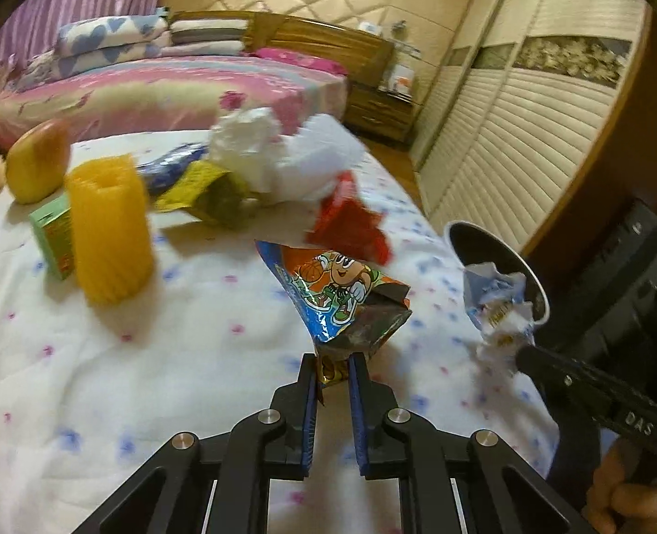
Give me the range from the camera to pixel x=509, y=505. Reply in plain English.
Depth: 0.037 m.
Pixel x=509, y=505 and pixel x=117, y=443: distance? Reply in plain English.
Roughly 0.172 m.
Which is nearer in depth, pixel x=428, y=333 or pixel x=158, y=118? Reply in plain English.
Pixel x=428, y=333 is closer to the camera.
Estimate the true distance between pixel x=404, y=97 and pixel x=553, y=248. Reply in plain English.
Around 1.917 m, point to point.
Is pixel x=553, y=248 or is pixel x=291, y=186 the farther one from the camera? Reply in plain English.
My answer is pixel x=553, y=248.
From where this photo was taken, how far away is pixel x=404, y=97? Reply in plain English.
The camera is 2.032 m from pixel x=404, y=97.
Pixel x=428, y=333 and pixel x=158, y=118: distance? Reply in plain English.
roughly 0.849 m
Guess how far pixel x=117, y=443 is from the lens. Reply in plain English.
It's about 0.103 m away.
